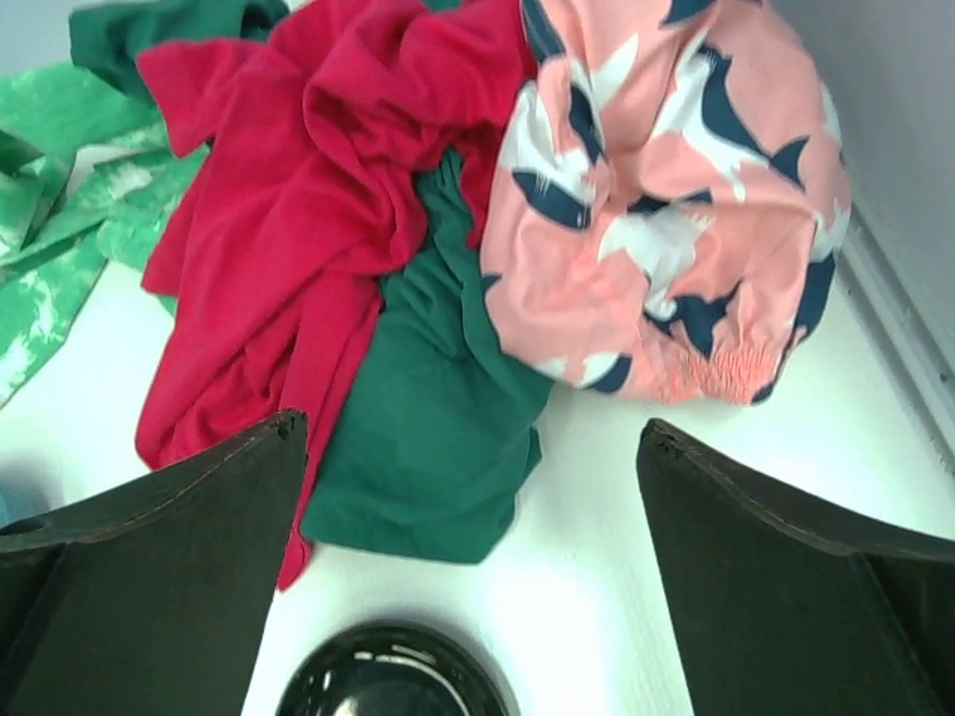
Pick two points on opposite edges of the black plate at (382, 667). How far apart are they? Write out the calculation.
Real size: about 11.0 cm
Edges: (300, 669), (482, 669)
Apparent size = 482 - 300 = 182 px
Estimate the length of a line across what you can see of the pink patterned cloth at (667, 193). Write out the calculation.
Real size: about 18.2 cm
Edges: (498, 165), (847, 224)
Apparent size = sqrt((847 - 498)^2 + (224 - 165)^2) = 354 px
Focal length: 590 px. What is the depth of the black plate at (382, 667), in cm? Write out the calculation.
Distance from the camera = focal length * real size / apparent size = 590 * 11.0 / 182 = 35.7 cm
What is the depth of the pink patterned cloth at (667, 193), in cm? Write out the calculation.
Distance from the camera = focal length * real size / apparent size = 590 * 18.2 / 354 = 30.3 cm
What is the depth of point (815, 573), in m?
0.07
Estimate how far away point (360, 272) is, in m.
0.30
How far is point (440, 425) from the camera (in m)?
0.29
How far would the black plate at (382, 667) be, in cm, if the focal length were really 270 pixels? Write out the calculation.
Distance from the camera = focal length * real size / apparent size = 270 * 11.0 / 182 = 16.3 cm
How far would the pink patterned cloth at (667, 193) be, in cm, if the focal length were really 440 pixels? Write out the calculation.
Distance from the camera = focal length * real size / apparent size = 440 * 18.2 / 354 = 22.6 cm
